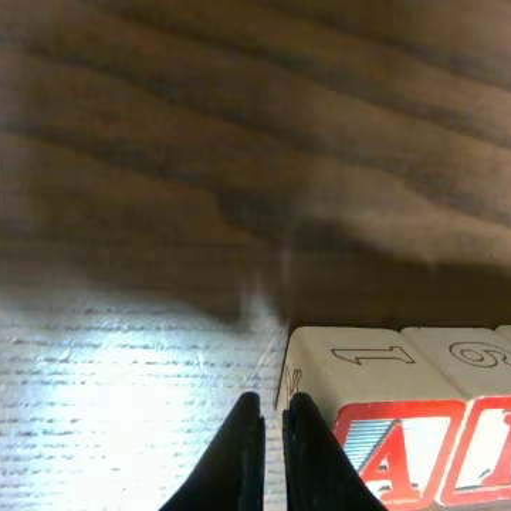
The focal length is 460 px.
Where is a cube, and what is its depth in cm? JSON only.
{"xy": [389, 403], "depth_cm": 8.9}
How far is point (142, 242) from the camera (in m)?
0.098
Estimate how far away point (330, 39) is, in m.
0.093
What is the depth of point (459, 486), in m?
0.102
